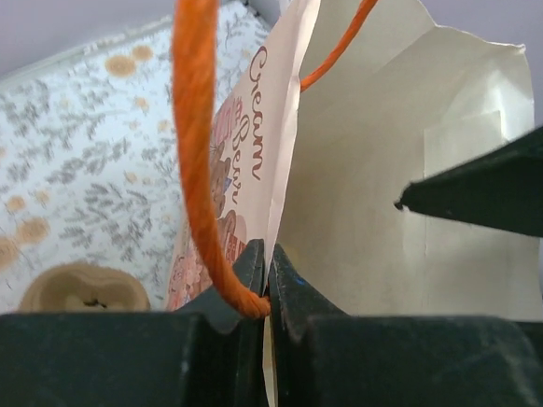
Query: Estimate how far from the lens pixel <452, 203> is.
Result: 15 cm
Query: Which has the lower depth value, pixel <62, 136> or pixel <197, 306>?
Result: pixel <197, 306>
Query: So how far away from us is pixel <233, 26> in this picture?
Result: 61 cm
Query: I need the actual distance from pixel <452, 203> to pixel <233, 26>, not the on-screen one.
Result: 56 cm
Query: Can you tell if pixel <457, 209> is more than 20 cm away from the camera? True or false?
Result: false
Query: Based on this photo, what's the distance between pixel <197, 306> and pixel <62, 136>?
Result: 45 cm
